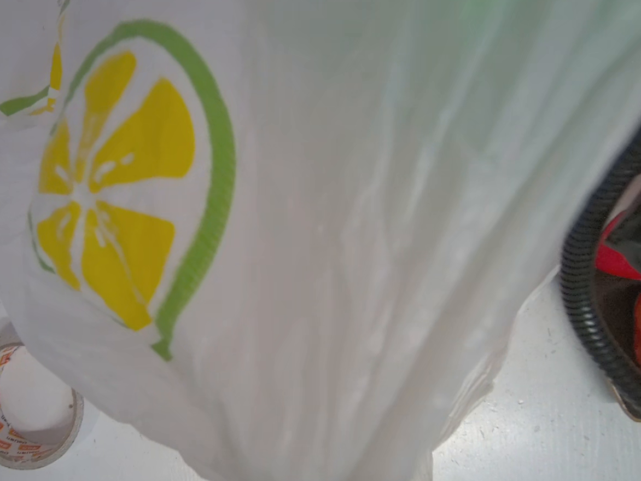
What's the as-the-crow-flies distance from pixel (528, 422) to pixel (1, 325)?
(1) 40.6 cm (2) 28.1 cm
1

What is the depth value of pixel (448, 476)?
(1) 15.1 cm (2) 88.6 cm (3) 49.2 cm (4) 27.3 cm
4

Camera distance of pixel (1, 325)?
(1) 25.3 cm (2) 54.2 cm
1

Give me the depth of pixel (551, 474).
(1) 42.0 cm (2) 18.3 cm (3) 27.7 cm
3

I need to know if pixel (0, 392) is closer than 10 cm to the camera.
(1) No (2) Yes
1

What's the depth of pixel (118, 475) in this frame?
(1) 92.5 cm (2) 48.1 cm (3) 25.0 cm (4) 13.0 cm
3

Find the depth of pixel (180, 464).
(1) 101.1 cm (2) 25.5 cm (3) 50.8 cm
2

